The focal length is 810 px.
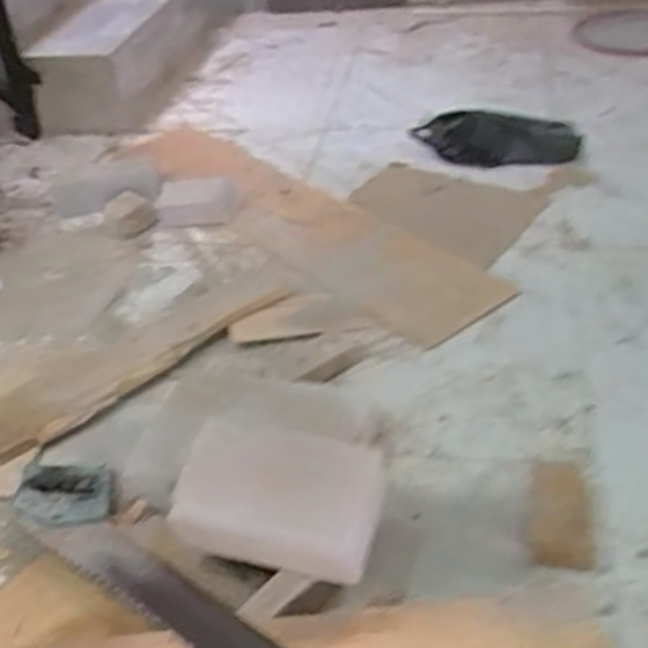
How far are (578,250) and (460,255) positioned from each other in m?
0.195

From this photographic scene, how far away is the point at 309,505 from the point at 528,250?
764 mm

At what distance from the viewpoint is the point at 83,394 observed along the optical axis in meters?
1.126

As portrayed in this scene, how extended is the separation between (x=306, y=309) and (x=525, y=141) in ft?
2.086

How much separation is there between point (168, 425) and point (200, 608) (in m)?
0.285

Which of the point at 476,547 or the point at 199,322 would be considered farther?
the point at 199,322

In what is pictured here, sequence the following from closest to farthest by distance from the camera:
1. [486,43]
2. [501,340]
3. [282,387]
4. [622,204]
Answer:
[282,387], [501,340], [622,204], [486,43]

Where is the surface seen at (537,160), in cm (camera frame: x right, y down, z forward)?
(42.3, -32.4, 160.8)

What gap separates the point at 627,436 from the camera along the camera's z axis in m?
1.030

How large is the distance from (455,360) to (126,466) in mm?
482

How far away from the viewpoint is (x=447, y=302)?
1.258m

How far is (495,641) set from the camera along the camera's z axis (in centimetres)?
74.7

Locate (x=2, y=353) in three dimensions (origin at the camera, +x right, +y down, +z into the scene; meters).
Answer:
(-0.502, 0.046, 1.249)

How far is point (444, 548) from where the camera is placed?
2.931ft

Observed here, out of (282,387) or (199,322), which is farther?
(199,322)

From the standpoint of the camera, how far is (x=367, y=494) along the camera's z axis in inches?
29.86

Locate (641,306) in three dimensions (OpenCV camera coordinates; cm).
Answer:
(46.8, -2.6, 119.8)

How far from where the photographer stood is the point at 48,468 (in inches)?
40.21

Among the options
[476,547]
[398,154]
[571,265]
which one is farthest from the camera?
[398,154]

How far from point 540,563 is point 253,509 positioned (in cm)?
32.0

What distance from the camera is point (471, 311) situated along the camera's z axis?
4.079 ft

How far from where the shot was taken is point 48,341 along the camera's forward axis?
125.5 cm

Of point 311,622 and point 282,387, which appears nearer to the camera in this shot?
point 311,622
